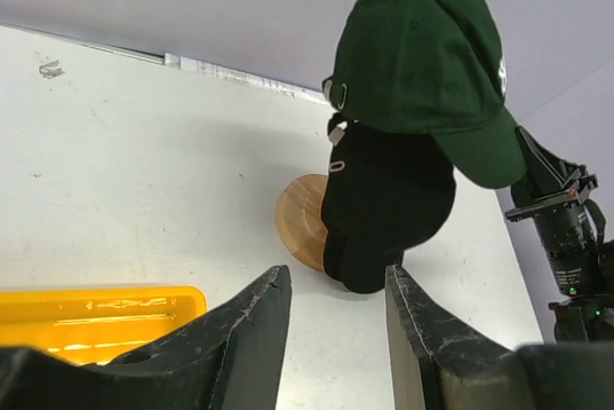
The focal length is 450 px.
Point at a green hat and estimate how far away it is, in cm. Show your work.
Position in the image: (421, 66)
Opposite edges: (417, 133), (484, 1)
Apparent span = sqrt((484 - 417)^2 + (133 - 1)^2) = 148 px
Actual span: about 13.6 cm
Depth = focal length * actual span / apparent span = 450 * 13.6 / 148 = 41.4 cm
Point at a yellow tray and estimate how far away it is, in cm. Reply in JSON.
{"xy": [85, 326], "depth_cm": 46.7}
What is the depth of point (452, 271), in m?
0.817
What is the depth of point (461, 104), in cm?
40.2
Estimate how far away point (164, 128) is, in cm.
61.3
